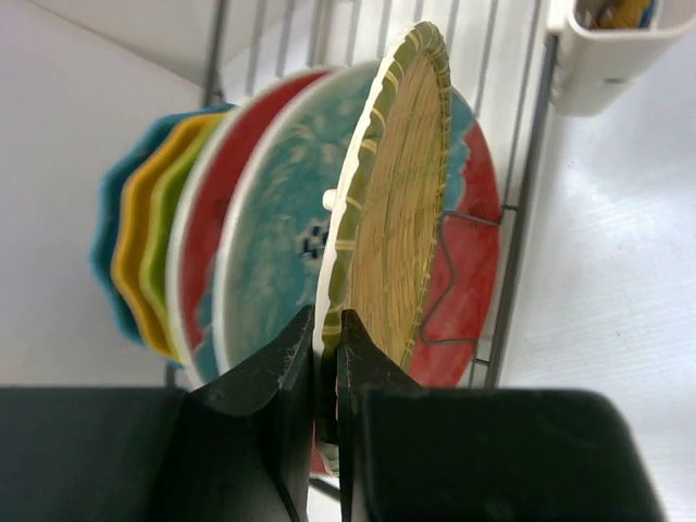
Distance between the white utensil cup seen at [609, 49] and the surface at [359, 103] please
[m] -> 0.102
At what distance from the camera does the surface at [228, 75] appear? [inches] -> 20.7
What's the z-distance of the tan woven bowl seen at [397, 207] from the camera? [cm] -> 19.4
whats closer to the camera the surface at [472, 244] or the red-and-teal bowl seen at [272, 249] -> red-and-teal bowl seen at [272, 249]
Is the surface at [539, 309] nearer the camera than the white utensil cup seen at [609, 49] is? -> no
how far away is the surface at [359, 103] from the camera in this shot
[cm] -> 19.4
